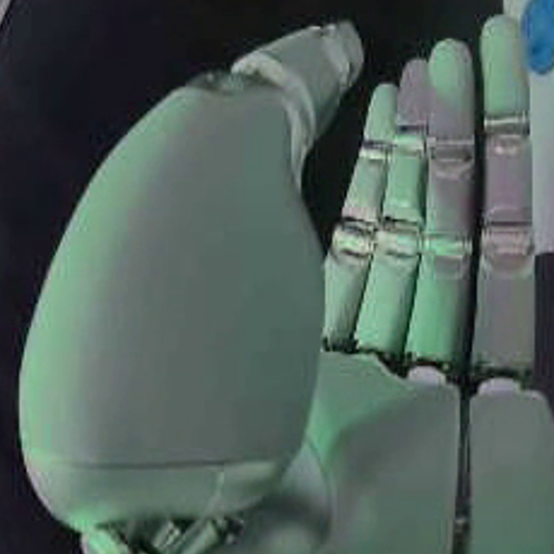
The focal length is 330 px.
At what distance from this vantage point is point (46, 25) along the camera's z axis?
0.871 m

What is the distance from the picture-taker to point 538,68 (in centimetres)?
19.2

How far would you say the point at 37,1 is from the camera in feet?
2.958

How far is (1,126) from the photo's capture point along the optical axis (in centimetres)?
88.8

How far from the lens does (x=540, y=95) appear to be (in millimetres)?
206

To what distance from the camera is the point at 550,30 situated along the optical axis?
16.5 cm

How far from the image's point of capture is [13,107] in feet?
2.878

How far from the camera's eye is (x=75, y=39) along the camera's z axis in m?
0.826
